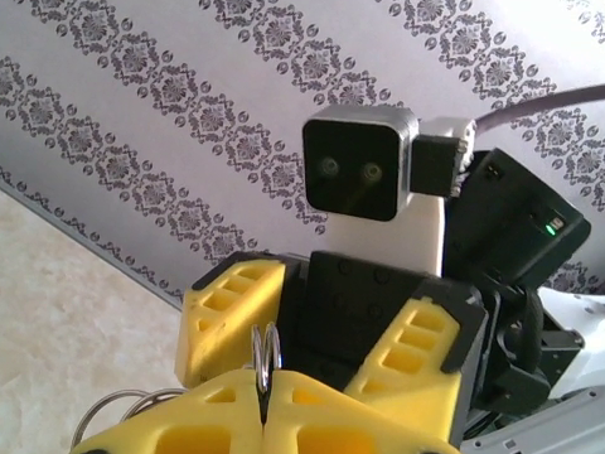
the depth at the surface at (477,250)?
The depth of the surface at (477,250) is 26.3 cm.
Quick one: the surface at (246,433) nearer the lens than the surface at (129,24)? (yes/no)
Yes
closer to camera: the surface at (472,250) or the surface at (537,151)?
Out of the surface at (472,250) and the surface at (537,151), closest to the camera is the surface at (472,250).
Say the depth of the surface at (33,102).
The distance between the lens and the surface at (33,102) is 60.5 cm.
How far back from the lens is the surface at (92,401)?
The distance between the lens and the surface at (92,401) is 43.5 cm.
